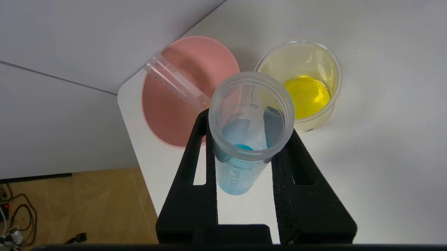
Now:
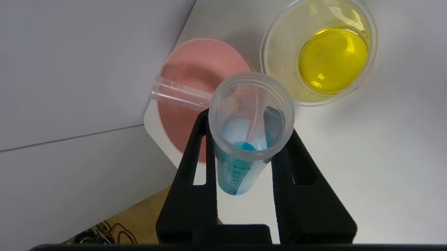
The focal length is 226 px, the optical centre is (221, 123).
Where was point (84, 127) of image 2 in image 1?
[60, 69]
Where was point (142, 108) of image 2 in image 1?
[123, 79]
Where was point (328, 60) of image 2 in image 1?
[300, 100]
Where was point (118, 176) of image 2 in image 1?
[63, 134]
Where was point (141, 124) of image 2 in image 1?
[115, 94]
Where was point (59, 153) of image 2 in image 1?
[20, 82]
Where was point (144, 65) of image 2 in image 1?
[145, 40]
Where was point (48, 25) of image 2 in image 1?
out of view
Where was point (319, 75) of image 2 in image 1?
hidden
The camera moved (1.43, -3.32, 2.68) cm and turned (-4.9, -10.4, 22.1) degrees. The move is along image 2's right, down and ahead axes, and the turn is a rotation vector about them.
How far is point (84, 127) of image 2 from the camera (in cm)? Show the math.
Match in image 1: (60, 69)
Lens distortion: small
Corrected for the turn = (60, 69) rotated by (4.9, 10.4, -22.1) degrees = (102, 107)
Parallax in y = 107 - 127 = -20 px
Pixels from centre = 107 - 123 = -16 px
Depth = (focal length × move down - pixels from centre × move ahead) / parallax = (226 × (-3.32) - (-16) × 2.68) / (-20) = (-750.32 - (-42.88)) / (-20) = -707.44 / (-20) = 35.4 cm
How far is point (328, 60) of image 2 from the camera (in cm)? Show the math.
Match in image 1: (300, 100)
Lens distortion: small
Corrected for the turn = (300, 100) rotated by (4.9, 10.4, -22.1) degrees = (330, 39)
Parallax in y = 39 - 60 = -21 px
Pixels from centre = 39 - 123 = -84 px
Depth = (focal length × move down - pixels from centre × move ahead) / parallax = (226 × (-3.32) - (-84) × 2.68) / (-21) = (-750.32 - (-225.12)) / (-21) = -525.2 / (-21) = 25.0 cm
